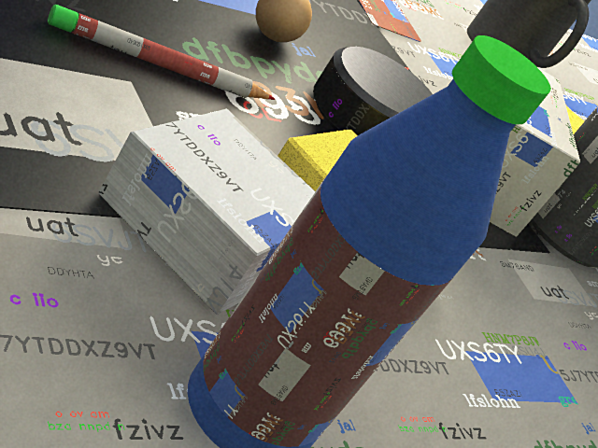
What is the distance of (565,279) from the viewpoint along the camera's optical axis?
658 mm

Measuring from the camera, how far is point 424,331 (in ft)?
1.72

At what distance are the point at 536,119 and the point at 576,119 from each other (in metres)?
0.17

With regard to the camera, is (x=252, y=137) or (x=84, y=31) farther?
(x=84, y=31)

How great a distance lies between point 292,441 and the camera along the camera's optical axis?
1.267 ft

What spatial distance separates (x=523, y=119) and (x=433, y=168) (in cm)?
3.3

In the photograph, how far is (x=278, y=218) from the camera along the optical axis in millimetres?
456

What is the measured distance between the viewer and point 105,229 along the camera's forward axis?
1.489 feet

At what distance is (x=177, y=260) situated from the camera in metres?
0.45

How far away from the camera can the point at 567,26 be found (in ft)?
2.97

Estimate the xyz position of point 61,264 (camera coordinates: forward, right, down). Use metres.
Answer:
(0.422, -0.102, 0.017)

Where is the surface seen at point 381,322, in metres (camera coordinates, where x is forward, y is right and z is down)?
(0.348, 0.029, 0.035)

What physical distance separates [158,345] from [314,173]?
16.5cm

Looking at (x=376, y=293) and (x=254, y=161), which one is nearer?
(x=376, y=293)

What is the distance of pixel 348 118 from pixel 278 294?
0.29 m

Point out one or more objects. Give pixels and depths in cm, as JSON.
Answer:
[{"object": "marker", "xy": [153, 52], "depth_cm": 57.9}, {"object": "box", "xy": [206, 201], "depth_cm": 43.7}, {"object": "bottle", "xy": [365, 258], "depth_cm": 33.3}, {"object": "can", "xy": [364, 90], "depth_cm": 62.7}]

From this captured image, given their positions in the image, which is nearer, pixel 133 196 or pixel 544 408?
pixel 133 196

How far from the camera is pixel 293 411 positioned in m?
0.37
